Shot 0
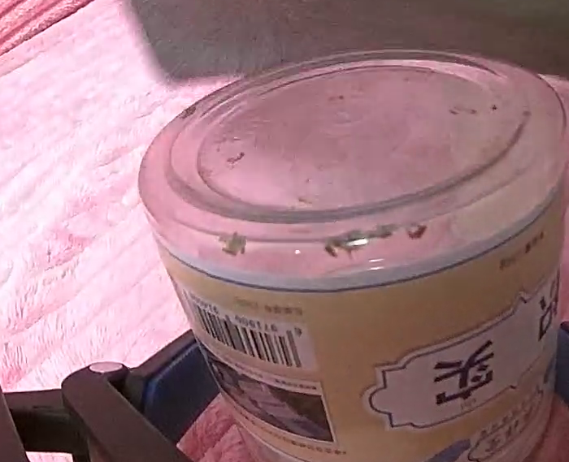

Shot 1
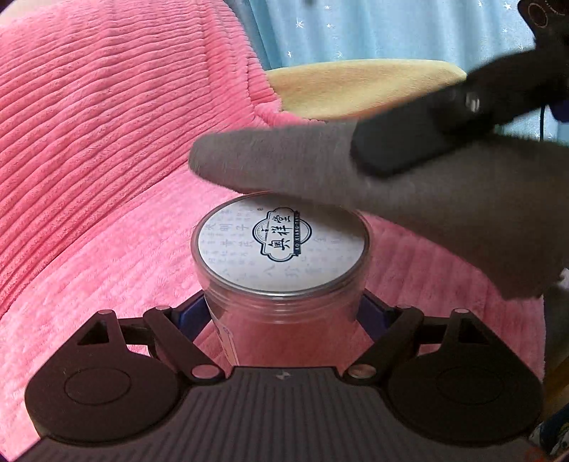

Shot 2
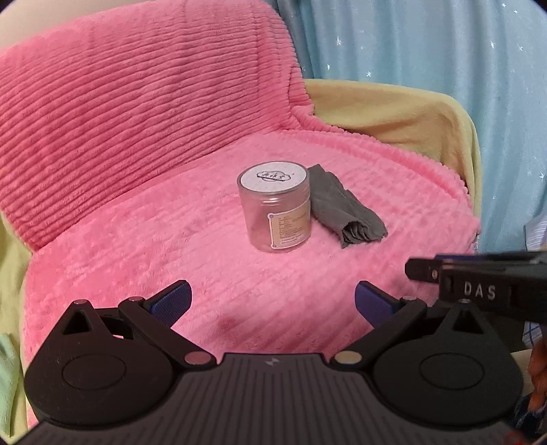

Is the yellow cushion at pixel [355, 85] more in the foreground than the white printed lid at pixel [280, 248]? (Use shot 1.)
No

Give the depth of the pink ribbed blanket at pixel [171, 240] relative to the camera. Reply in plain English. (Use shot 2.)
That's 35.0 cm.

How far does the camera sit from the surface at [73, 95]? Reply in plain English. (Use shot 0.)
35.0 cm from the camera.

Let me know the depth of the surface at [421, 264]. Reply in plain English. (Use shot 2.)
It's roughly 17.3 cm from the lens.

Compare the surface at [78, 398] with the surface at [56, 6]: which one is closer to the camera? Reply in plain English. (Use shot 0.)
The closer one is the surface at [78, 398].

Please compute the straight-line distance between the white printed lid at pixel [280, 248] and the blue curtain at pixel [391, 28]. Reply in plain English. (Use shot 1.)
approx 69.7 cm

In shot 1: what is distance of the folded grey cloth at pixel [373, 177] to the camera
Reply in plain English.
Roughly 7.6 cm.

